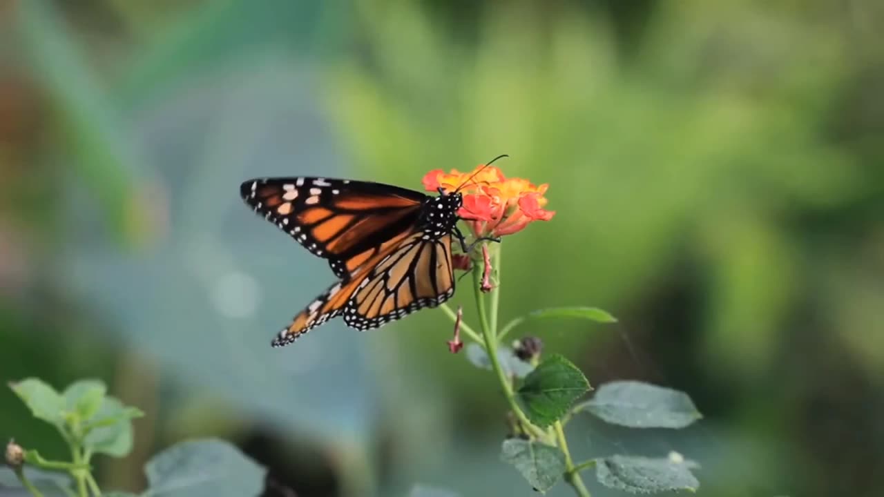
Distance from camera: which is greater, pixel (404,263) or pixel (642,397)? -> pixel (404,263)
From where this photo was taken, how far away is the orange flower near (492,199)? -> approximately 31.0 centimetres
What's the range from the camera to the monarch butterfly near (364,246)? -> approximately 35.6 centimetres
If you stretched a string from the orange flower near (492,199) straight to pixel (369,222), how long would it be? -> approximately 5.8 centimetres
